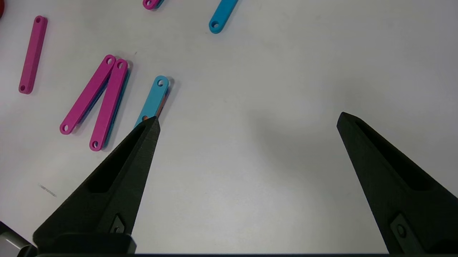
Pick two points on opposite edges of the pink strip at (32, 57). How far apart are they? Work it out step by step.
Actual size ≈ 12.7 cm
Opposite edges: (24, 93), (42, 16)
Size in pixels = √((42 − 24)² + (93 − 16)²) = 79 px
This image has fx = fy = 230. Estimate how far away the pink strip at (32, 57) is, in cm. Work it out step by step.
Distance from the camera = focal length × actual size / size in pixels = 230 × 12.7 / 79 = 37.0 cm
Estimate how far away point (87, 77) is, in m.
0.340
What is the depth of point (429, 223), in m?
0.066
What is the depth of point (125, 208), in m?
0.083
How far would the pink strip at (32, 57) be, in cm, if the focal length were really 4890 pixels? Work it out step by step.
Distance from the camera = focal length × actual size / size in pixels = 4890 × 12.7 / 79 = 786.1 cm
